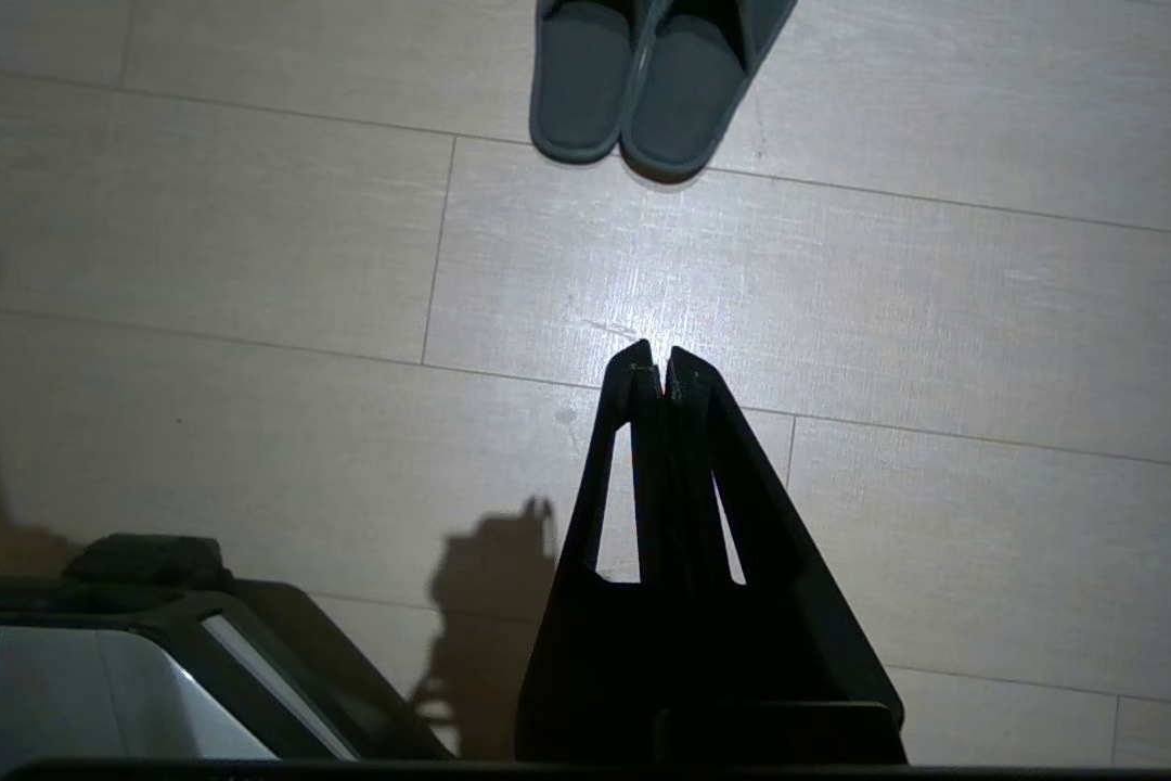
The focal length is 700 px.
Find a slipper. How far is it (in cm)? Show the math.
Location: (712, 36)
Edges: (642, 45), (741, 99)
Span in pixels = √((741 - 642)² + (99 - 45)²) = 113 px
Actual span ≈ 9.4 cm
Depth = focal length · actual span / span in pixels = 700 · 9.4 / 113 = 58.2 cm
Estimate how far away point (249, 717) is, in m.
0.33
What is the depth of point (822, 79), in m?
0.60
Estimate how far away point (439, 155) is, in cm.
59.0
